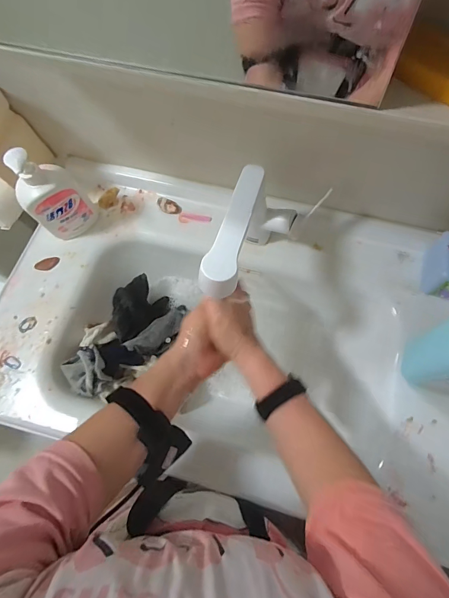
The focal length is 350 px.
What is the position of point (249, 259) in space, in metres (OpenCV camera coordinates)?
(0.049, -0.077, 0.637)

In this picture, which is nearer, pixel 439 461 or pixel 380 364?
pixel 439 461

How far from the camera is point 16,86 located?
647 mm

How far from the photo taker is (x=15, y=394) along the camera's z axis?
0.59 metres

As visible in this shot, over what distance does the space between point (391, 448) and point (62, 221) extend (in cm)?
64.3

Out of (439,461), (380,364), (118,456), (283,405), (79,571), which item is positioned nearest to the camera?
(79,571)

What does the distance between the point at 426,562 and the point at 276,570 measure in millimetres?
125

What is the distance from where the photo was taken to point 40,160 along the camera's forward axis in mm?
658

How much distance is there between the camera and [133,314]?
2.241 ft

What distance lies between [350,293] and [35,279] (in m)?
0.57

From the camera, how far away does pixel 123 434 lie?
15.43 inches

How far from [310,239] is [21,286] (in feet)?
1.73

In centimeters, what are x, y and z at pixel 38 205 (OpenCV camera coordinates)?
(-28.9, -15.2, 55.6)

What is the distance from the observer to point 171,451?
441mm

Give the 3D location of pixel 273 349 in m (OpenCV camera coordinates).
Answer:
(0.098, 0.094, 0.688)

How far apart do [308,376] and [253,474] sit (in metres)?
0.21

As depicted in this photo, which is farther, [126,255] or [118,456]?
[126,255]

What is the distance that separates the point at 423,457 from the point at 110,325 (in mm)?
550

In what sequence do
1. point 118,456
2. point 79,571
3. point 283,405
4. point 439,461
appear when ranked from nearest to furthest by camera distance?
point 79,571 < point 118,456 < point 283,405 < point 439,461

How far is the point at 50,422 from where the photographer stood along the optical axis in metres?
0.61

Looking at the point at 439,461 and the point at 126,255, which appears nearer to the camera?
the point at 439,461

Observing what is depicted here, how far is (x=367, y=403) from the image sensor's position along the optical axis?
567 mm

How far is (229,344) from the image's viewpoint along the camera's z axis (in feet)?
1.49
